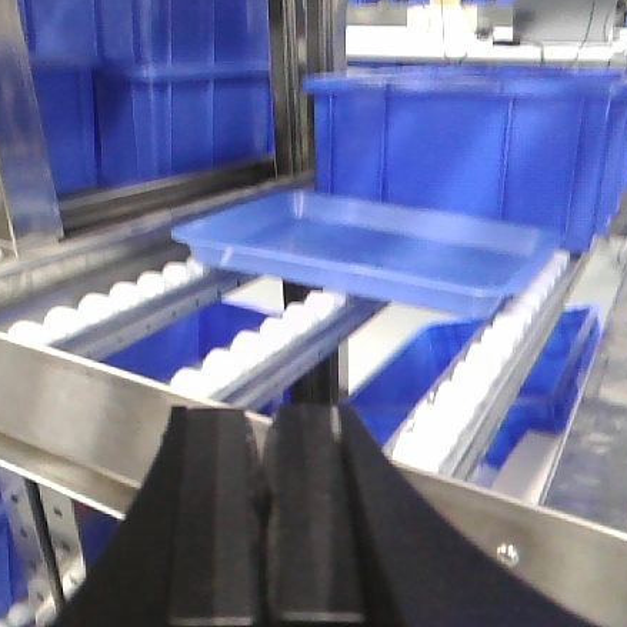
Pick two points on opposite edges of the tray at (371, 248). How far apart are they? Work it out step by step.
Actual size ≈ 33.0 cm
Edges: (200, 218), (532, 277)
Apparent size = √((532 - 200)² + (277 - 218)²) = 337 px
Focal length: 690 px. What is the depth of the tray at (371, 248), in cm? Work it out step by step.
Depth = focal length · actual size / apparent size = 690 · 33.0 / 337 = 67.6 cm
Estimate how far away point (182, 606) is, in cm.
7.0
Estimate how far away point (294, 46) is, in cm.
99.7
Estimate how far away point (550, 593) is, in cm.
29.2
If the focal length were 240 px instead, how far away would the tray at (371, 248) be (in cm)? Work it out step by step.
Depth = focal length · actual size / apparent size = 240 · 33.0 / 337 = 23.5 cm
